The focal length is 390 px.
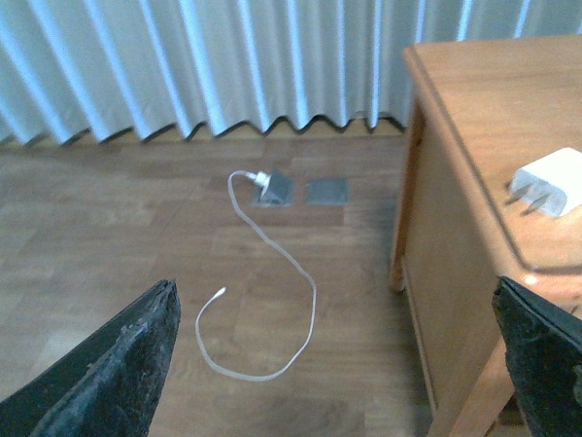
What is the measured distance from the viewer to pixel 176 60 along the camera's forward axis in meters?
1.26

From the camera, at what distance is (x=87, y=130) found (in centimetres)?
151.1

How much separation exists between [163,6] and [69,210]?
26.81 inches

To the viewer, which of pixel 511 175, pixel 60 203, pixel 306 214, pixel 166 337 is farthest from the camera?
pixel 60 203

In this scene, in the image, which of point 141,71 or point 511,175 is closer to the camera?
point 511,175

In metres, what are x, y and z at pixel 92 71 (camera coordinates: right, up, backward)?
(-0.672, 0.497, -1.306)

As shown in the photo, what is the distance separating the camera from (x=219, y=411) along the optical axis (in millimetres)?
694

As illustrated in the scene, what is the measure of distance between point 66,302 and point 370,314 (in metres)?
0.71

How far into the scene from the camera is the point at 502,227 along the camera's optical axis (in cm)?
25.6

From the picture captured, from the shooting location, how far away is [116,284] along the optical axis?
3.109ft

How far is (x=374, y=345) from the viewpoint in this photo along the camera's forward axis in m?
0.76

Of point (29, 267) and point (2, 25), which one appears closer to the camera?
point (29, 267)

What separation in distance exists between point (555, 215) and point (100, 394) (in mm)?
282

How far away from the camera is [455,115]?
1.234ft

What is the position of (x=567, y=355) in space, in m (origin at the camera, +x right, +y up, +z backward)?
(0.054, -0.027, -0.075)

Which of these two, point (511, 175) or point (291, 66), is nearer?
point (511, 175)

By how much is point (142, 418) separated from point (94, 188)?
1354mm

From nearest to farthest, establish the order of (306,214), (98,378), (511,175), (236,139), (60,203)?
(98,378)
(511,175)
(306,214)
(60,203)
(236,139)

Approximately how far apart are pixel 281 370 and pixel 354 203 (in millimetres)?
531

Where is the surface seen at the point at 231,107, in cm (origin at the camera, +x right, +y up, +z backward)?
(-21.5, 40.3, -140.9)

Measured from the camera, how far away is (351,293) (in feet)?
2.84

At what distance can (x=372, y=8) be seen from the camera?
1.14 meters

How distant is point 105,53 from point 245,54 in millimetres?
441
